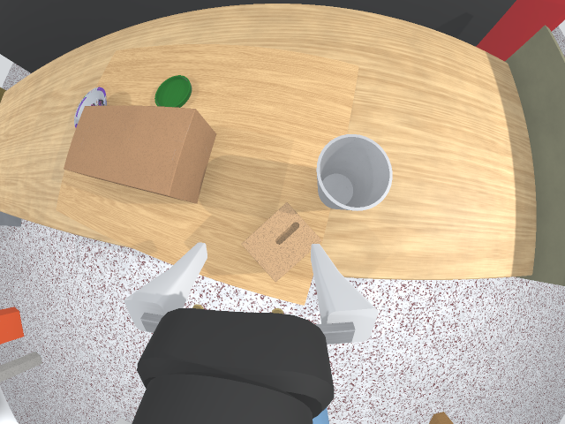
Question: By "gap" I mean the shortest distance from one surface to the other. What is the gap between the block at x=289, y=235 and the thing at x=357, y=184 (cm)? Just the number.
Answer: 3.2

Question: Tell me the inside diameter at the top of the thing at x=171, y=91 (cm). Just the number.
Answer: 6.4

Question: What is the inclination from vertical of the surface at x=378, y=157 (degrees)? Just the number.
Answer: 6

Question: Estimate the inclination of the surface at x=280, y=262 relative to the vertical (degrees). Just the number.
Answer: 90

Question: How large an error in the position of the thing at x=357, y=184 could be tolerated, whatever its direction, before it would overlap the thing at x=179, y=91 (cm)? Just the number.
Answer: 25.0

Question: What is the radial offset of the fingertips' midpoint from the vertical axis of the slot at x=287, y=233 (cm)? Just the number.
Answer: 2.3

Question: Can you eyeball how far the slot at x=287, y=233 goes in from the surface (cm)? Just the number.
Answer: 0.6

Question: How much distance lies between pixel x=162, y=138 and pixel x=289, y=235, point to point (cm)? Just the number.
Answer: 18.9

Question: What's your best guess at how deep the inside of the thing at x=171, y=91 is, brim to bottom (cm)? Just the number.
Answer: 0.8

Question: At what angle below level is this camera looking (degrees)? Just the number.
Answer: 85

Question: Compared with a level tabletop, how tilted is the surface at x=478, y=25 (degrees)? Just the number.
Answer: 90

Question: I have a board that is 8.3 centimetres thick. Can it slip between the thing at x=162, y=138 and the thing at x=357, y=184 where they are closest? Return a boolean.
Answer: True

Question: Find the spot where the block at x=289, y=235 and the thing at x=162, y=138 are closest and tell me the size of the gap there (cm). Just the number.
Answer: 9.7

